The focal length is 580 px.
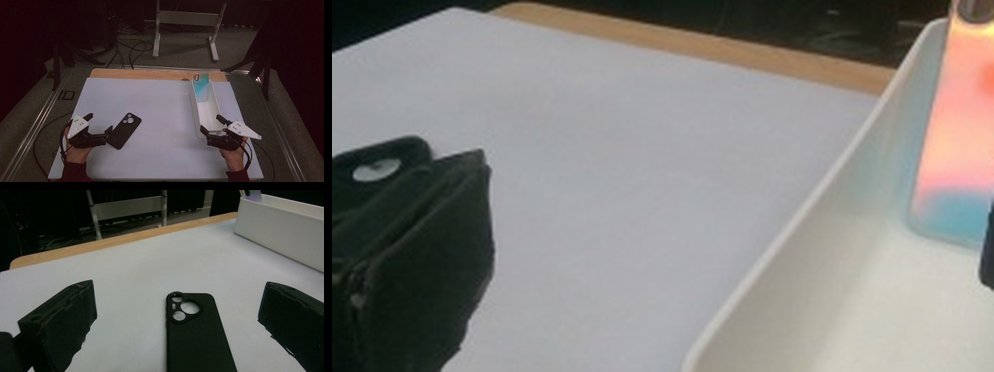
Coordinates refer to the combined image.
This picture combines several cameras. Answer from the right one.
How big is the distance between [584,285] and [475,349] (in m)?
0.06

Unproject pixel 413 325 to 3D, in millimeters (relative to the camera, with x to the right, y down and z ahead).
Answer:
(-31, 17, 73)

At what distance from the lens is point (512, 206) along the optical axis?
13.98 inches

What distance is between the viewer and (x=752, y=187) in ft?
1.15

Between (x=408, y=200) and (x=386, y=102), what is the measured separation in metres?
0.46

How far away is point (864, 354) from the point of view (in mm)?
248

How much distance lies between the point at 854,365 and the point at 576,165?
21.5 cm

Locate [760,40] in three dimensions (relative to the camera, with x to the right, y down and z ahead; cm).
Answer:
(30.9, -46.1, 180.2)

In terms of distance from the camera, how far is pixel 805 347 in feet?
0.75

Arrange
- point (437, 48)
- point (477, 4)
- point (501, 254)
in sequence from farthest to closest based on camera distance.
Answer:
point (477, 4)
point (437, 48)
point (501, 254)

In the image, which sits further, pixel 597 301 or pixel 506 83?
pixel 506 83

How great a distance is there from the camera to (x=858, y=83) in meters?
0.49

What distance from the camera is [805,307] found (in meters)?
0.21

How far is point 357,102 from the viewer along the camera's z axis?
0.49 m

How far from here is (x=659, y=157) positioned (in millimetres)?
384

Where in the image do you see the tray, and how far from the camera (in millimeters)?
(808,272), 198 millimeters

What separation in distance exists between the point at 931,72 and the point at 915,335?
141mm

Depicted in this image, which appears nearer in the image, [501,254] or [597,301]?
[597,301]
